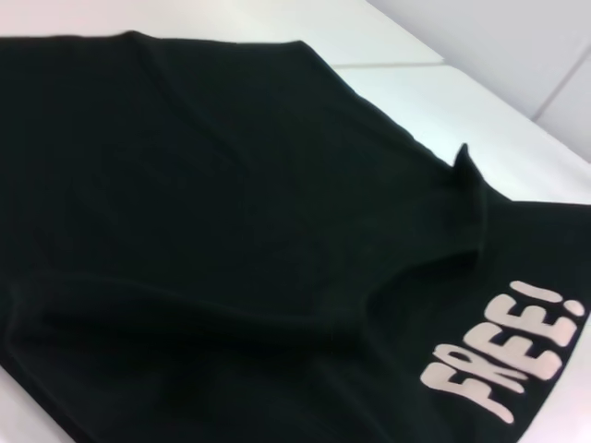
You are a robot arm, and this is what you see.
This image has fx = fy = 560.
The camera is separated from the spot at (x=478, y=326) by 398 mm.
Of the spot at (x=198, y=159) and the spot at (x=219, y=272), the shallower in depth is the spot at (x=219, y=272).
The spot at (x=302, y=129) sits 524 mm from the camera.
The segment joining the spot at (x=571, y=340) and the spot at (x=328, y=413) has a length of 241 mm.
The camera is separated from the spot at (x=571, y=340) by 431 mm.
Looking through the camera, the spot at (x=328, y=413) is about 288 mm away.
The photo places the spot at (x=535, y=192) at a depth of 675 mm.
